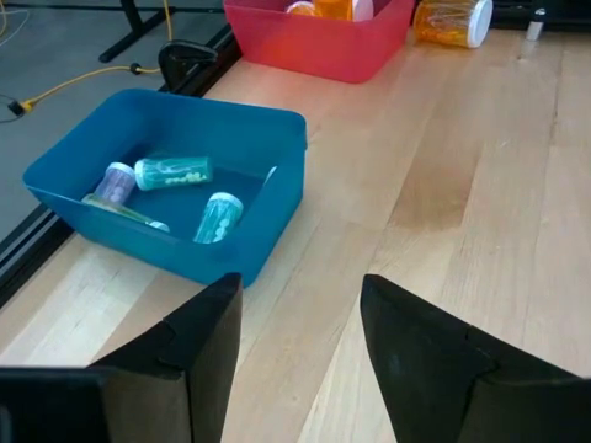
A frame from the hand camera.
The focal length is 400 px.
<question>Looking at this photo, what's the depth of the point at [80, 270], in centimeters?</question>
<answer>Around 30.3 cm.</answer>
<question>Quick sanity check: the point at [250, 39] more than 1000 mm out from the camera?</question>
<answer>Nope.</answer>
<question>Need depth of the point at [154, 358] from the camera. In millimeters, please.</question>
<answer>Around 60 mm.</answer>
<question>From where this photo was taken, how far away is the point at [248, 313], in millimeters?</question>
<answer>Around 262 mm.</answer>
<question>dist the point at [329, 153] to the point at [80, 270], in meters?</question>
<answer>Around 0.230 m.</answer>
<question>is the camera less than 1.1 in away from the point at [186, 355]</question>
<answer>Nope.</answer>
